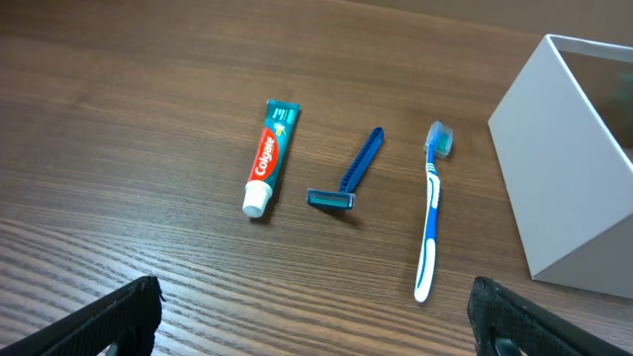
1. Which way would you flick the toothpaste tube at (282,112), left or right from the camera's view, to widen its gap to the blue toothbrush at (438,144)?
left
2. Which direction, left or right, must x grow across the image so that the blue toothbrush at (438,144) gets a smaller x than the toothpaste tube at (282,112)?
left
3. Taking image rows numbered from the top, is the row of the toothpaste tube at (282,112) minus the row of the blue razor at (339,201) negative or positive?
negative
4. If you convert top-origin pixel y to y-up coordinates using y' = height - y, which has the smaller y', the blue razor at (339,201) or the blue toothbrush at (438,144)?
the blue razor
